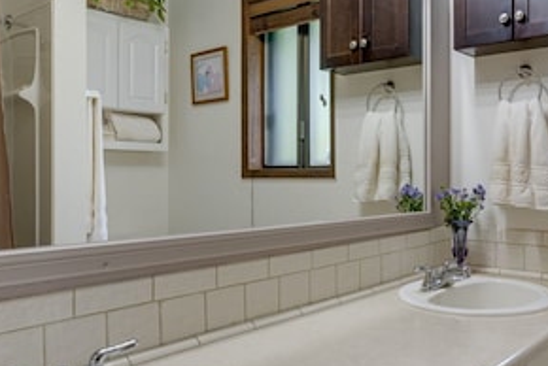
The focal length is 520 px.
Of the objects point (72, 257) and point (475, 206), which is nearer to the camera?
point (72, 257)

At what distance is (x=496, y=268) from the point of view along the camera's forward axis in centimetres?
188

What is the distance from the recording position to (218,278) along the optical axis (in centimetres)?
127

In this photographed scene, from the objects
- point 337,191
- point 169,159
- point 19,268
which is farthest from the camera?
point 337,191

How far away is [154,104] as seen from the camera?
1.27 metres

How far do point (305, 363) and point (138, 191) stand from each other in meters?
0.51

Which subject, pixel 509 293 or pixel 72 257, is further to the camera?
pixel 509 293

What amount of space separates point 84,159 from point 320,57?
2.57 feet

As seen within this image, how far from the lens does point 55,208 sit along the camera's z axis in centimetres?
108

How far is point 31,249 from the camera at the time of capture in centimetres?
103

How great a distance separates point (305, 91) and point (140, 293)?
760mm

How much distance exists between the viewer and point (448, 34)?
6.62 ft

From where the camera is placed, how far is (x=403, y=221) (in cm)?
181

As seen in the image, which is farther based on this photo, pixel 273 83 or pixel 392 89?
pixel 392 89

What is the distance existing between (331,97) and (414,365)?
2.92ft

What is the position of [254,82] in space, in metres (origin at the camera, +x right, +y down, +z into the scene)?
(-0.04, -0.27, 1.44)

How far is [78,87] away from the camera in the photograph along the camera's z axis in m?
1.13

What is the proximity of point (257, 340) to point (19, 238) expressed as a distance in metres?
0.53

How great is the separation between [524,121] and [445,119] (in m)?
0.35

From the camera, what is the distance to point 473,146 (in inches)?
77.4

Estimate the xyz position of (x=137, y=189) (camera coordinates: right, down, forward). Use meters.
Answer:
(-0.28, 0.01, 1.20)

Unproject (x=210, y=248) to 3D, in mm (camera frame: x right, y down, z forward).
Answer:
(-132, 151, 1263)

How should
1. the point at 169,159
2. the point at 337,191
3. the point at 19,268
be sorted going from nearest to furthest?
1. the point at 19,268
2. the point at 169,159
3. the point at 337,191
